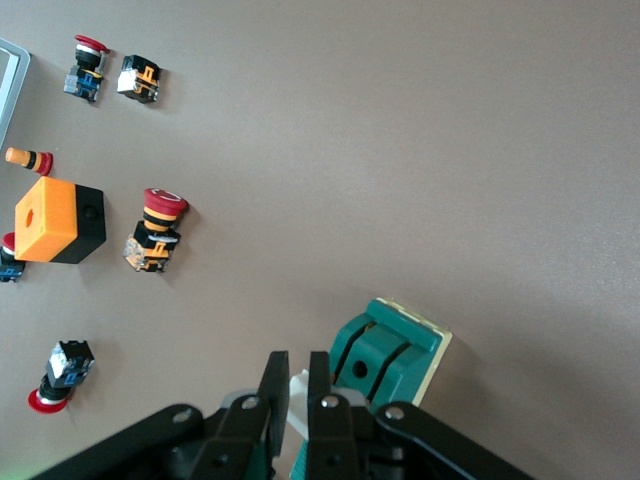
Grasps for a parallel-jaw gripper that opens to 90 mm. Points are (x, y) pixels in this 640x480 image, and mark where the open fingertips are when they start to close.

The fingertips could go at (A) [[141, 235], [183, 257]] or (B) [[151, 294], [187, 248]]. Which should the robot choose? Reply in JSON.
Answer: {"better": "A", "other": "misses"}

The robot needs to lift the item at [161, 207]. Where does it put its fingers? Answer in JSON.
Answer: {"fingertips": [[145, 274], [181, 232]]}

